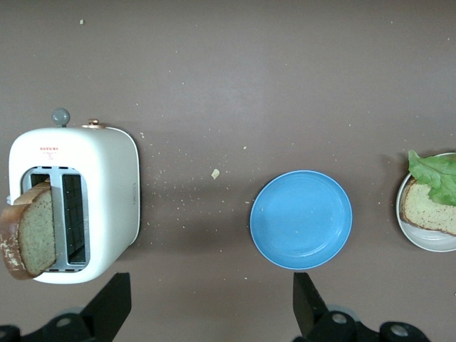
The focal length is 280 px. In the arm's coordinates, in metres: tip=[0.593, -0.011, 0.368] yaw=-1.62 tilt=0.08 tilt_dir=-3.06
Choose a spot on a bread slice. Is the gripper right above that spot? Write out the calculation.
Bread slice: pixel (27, 240)
Going straight down, the gripper lands at: (222, 173)
Offset right in the image ≈ -0.228 m
Offset up in the image ≈ -0.038 m
Image right, in the arm's axes = (cos(yaw), sin(yaw)) = (cos(-1.62), sin(-1.62)) = (-0.049, -0.999)
Image up, in the arm's axes = (-sin(yaw), cos(yaw)) = (0.999, -0.049)
Move = offset right × image right + offset up × image up = -0.228 × (-0.049, -0.999) + (-0.038) × (0.999, -0.049) = (-0.027, 0.230) m
Target = tip + move = (0.593, -0.011) + (-0.027, 0.230) = (0.566, 0.219) m
Length of the move = √((-0.027)² + 0.230²) = 0.232 m
Lined up (within 0.02 m)? 0.232 ≥ 0.02, so no
